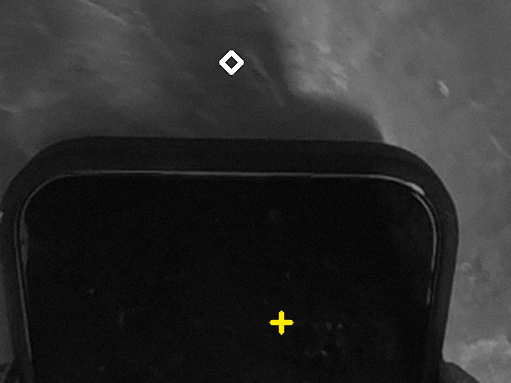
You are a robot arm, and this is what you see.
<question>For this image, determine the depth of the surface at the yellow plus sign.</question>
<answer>5.2 in</answer>
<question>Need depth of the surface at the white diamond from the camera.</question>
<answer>5.4 in</answer>
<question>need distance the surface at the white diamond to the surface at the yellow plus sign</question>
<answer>1.8 in</answer>
